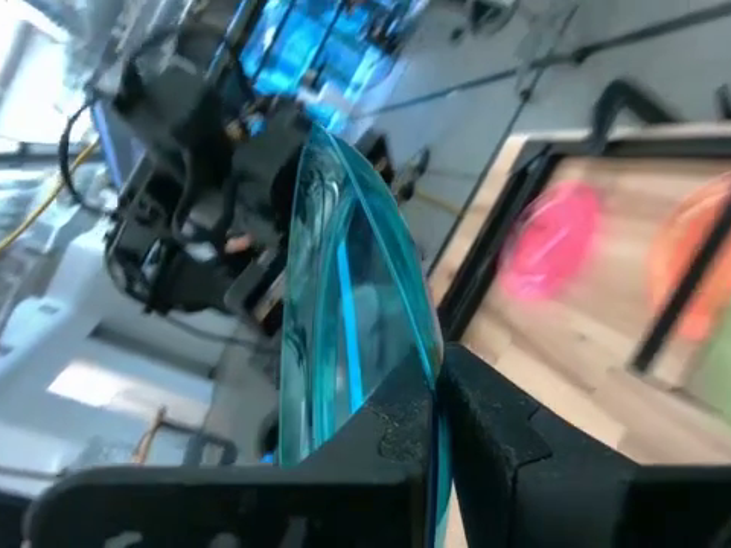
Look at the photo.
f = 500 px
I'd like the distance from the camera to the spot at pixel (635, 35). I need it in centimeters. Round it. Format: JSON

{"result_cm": 209}

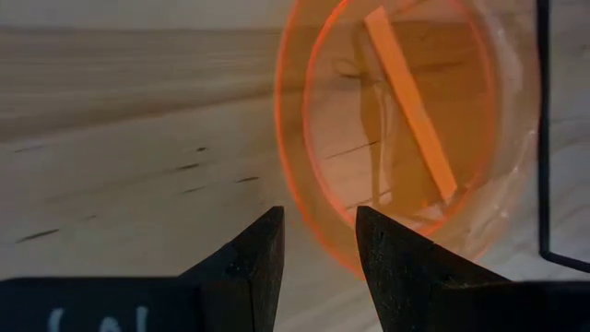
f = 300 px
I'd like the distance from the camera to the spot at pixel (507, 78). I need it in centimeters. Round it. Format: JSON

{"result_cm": 17}

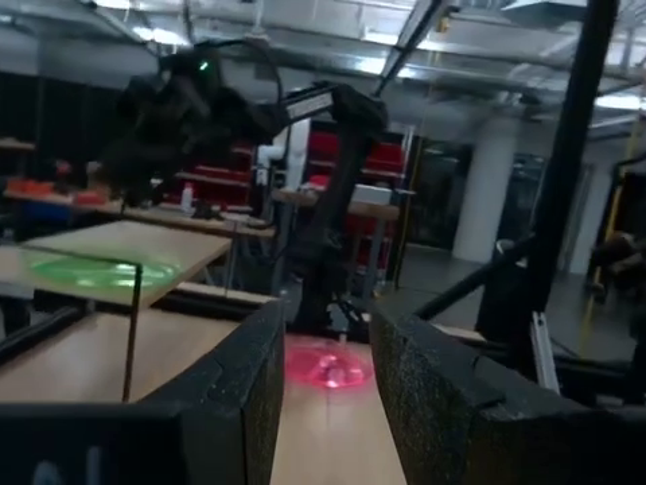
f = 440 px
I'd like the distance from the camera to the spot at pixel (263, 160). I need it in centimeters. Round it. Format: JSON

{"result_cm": 288}

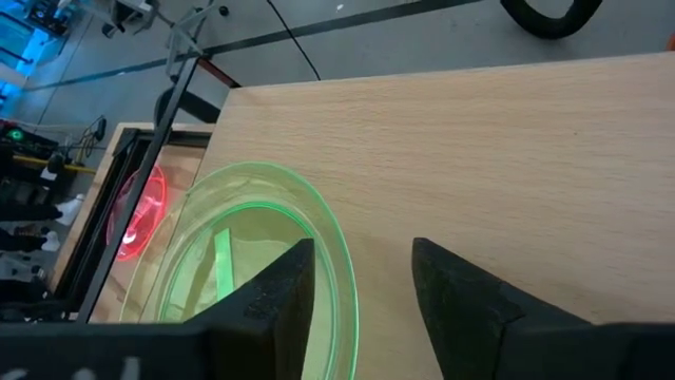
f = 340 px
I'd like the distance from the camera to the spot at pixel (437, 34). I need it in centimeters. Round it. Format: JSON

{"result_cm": 138}

